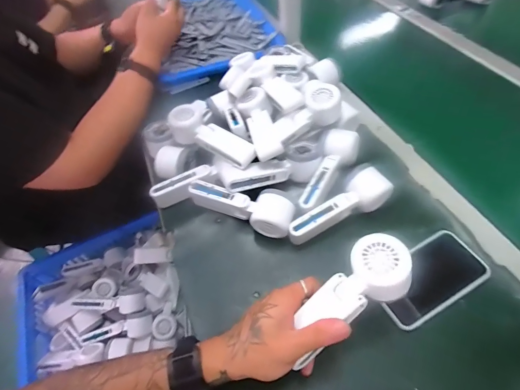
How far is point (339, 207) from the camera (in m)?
0.43
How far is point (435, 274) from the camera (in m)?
0.40
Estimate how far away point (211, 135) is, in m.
0.48
